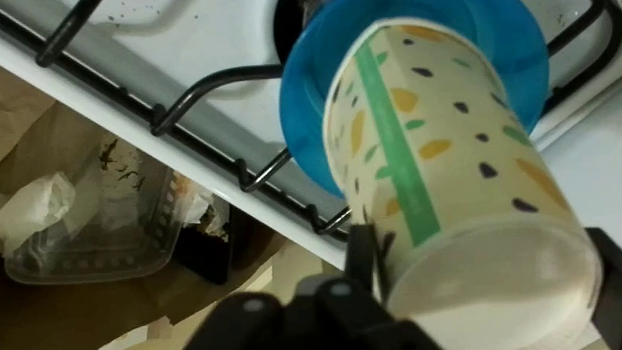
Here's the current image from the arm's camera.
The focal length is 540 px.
Is the cup seen at <444, 131> or the bowl seen at <311, 107> the nearer one? Answer: the cup
Is the point at <138, 281> or the point at <309, 63> the nearer one? Answer: the point at <309, 63>
Is the point at <102, 240> or the point at <458, 278> the nearer one? Answer: the point at <458, 278>
Is the point at <275, 183> or the point at <502, 29> the nearer one? Answer: the point at <502, 29>
What depth does the camera see the point at <158, 285> at (centimetres)? Answer: 61.4 cm
What distance separates the cup seen at <444, 131> from the bowl seen at <311, 107> (centimetres)? Answer: 9.1 cm
Work out how far the point at <502, 29> is from the point at <138, 281>. [centimetres] Answer: 50.8 cm
How far is the point at <158, 285> to the point at <275, 183> (centimetres)? Answer: 31.5 cm
